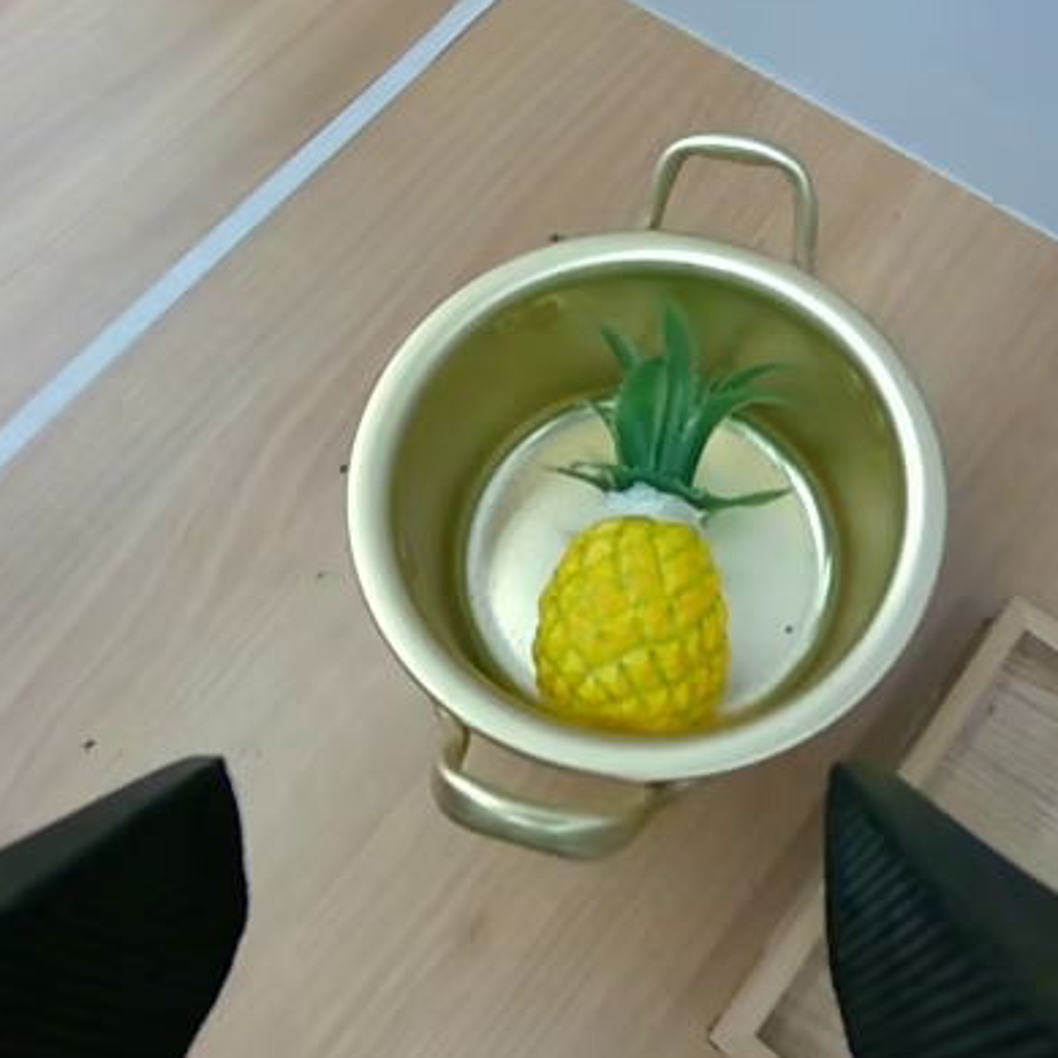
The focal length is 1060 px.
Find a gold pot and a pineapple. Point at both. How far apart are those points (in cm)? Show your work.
Gold pot: at (461, 529), depth ~ 34.8 cm
Pineapple: at (635, 616), depth ~ 29.1 cm
Gap in the image plane ~ 6.3 cm
Depth gap = 34.8 - 29.1 = 5.7 cm
Distance = sqrt(gap in the image plane**2 + depth gap**2) = sqrt(6.3**2 + 5.7**2) = 8.5 cm
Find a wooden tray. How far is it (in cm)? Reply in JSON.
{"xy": [1053, 752], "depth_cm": 32.6}
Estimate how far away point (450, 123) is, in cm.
43.0
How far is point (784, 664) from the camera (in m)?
0.341
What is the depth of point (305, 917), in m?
0.316
